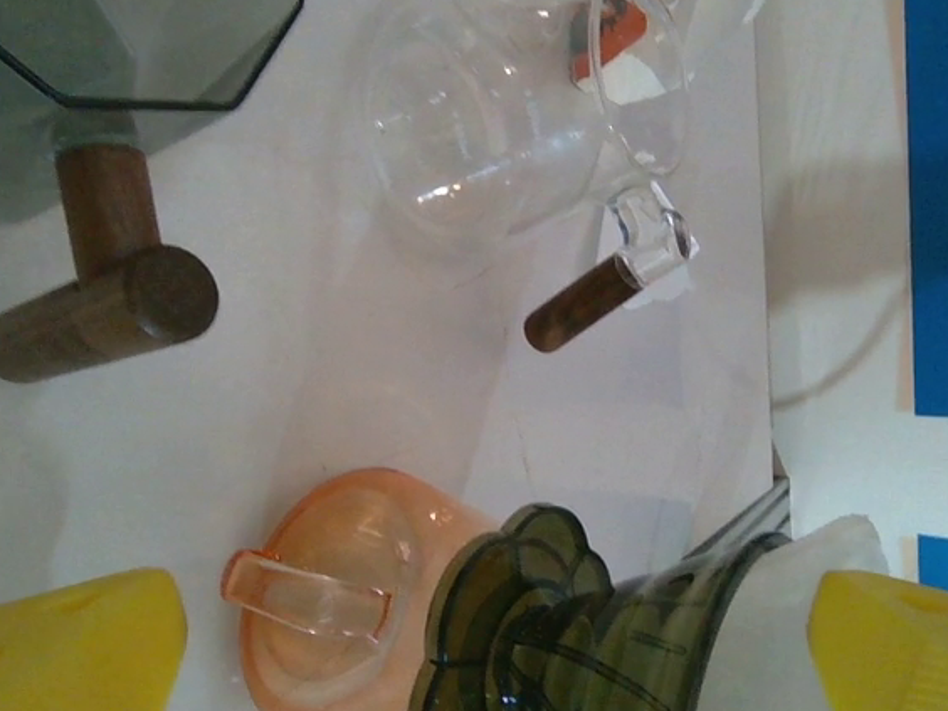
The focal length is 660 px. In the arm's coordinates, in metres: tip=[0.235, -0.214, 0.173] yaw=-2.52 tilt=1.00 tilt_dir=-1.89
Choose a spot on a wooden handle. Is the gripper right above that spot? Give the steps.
Wooden handle: at (607, 286)
Where the gripper would land: (74, 505)
Error right in the picture ≈ 0.176 m
Error up in the picture ≈ 0.078 m
Picture right, in the arm's axes = (cos(yaw), sin(yaw)) = (cos(-2.52), sin(-2.52)) = (-0.813, -0.582)
Picture up, in the arm's axes = (-sin(yaw), cos(yaw)) = (0.582, -0.813)
Move = error right × picture right + error up × picture up = 0.176 × (-0.813, -0.582) + 0.078 × (0.582, -0.813) = (-0.098, -0.166) m
Goal = tip + move = (0.235, -0.214) + (-0.098, -0.166) = (0.137, -0.380) m
Length of the move = √((-0.098)² + (-0.166)²) = 0.193 m
Lined up (within 0.02 m)? 0.193 ≥ 0.02, so no
